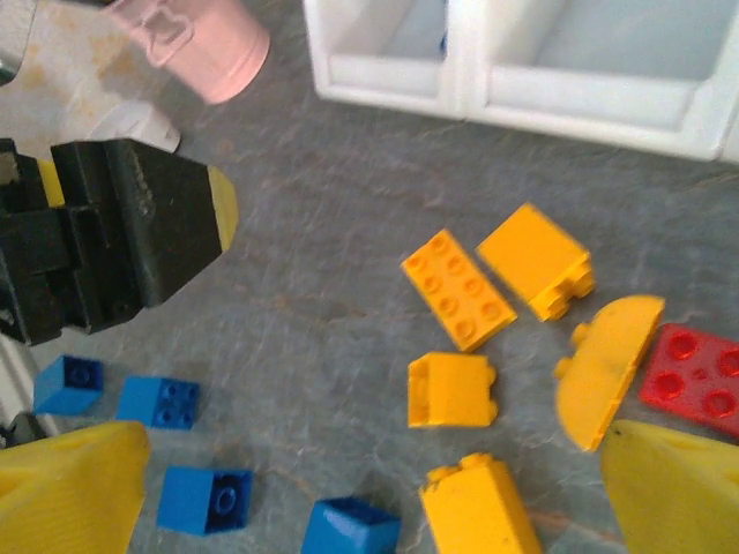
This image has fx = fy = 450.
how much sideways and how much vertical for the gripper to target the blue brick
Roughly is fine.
1 cm to the left / 11 cm down.
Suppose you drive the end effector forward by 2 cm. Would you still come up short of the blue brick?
Yes.
